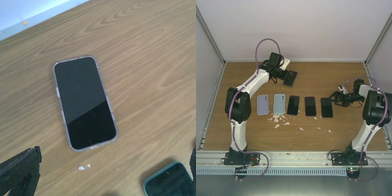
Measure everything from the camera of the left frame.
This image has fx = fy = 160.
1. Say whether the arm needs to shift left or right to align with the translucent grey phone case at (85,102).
Left
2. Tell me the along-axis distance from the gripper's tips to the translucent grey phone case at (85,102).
15.5 cm
